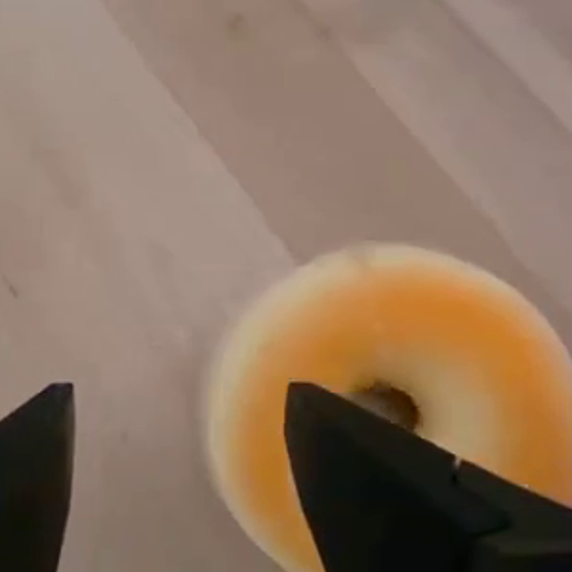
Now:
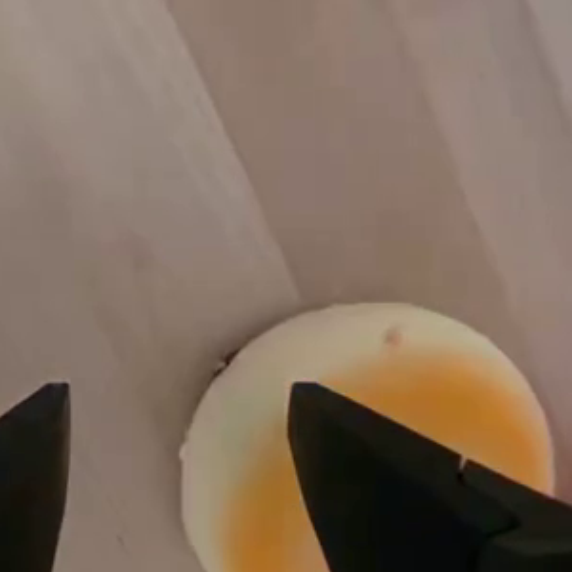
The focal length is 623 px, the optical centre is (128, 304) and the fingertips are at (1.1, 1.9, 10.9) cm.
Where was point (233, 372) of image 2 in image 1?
[236, 332]
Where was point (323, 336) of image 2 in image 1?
[310, 277]
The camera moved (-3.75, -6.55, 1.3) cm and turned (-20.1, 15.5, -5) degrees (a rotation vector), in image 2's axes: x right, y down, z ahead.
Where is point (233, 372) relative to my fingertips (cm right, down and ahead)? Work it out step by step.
Match in image 1: (236, 332)
Lens distortion: small
With the camera's turn undone = (236, 332) rotated by (20.1, -15.5, 5) degrees = (73, 109)
Parallax in y = 109 - 372 = -263 px
Pixels from centre = 109 - 304 = -195 px
Depth = (focal length * move down - pixels from centre * move ahead) / parallax = (623 * (-6.55) - (-195) * 1.3) / (-263) = (-4080.65 - (-253.5)) / (-263) = -3827.15 / (-263) = 14.6 cm
Right of the camera = (x - centre x) * depth / focal length = (233 - 128) * 14.6 / 623 = 2.5 cm
Down from the camera = (y - centre y) * depth / focal length = (372 - 304) * 14.6 / 623 = 1.6 cm
From the fingertips = (right, down, depth) - fingertips = (2.5, 1.6, 14.6) - (1.1, 1.9, 10.9) = (1.4, -0.3, 3.7) cm
Between the fingers? no
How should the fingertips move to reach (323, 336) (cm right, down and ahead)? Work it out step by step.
Match in image 1: (310, 277)
Lens distortion: small
With the camera's turn undone = (310, 277) rotated by (20.1, -15.5, 5) degrees = (154, 60)
Parallax in y = 60 - 336 = -276 px
Pixels from centre = 60 - 304 = -244 px
Depth = (focal length * move down - pixels from centre * move ahead) / parallax = (623 * (-6.55) - (-244) * 1.3) / (-276) = (-4080.65 - (-317.2)) / (-276) = -3763.45 / (-276) = 13.6 cm
Right of the camera = (x - centre x) * depth / focal length = (323 - 128) * 13.6 / 623 = 4.3 cm
Down from the camera = (y - centre y) * depth / focal length = (336 - 304) * 13.6 / 623 = 0.7 cm
From the fingertips = (right, down, depth) - fingertips = (4.3, 0.7, 13.6) - (1.1, 1.9, 10.9) = (3.2, -1.2, 2.7) cm
Between the fingers? no
